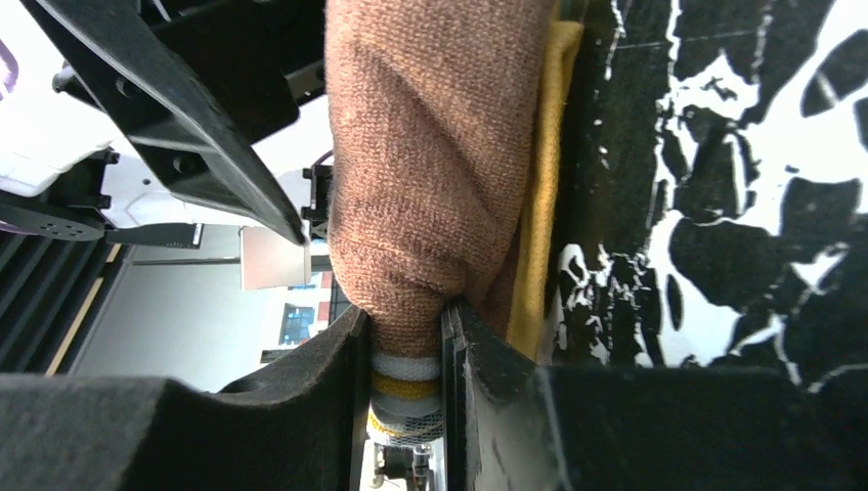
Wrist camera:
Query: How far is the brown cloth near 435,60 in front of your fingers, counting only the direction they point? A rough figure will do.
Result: 2 cm
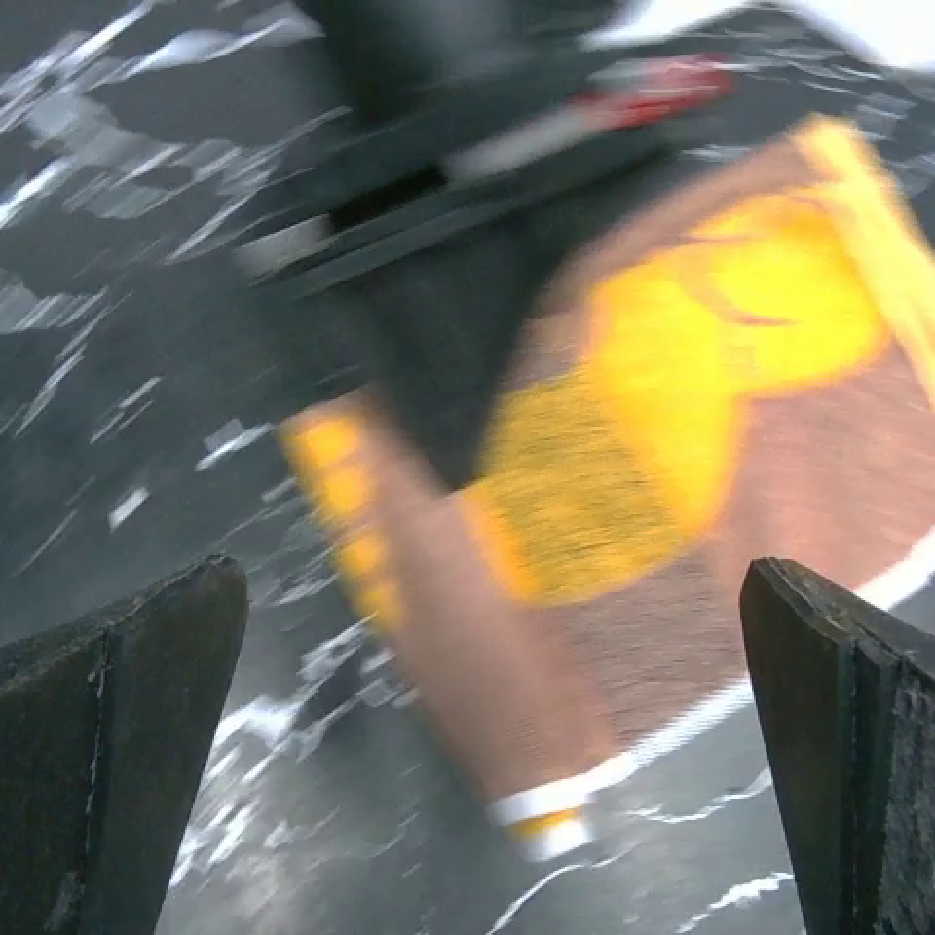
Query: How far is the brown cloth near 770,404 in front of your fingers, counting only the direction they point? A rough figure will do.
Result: 11 cm
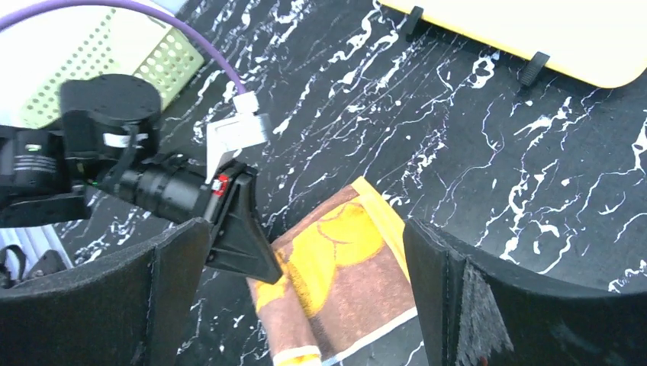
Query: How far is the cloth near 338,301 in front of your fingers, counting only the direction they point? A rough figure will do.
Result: 4 cm
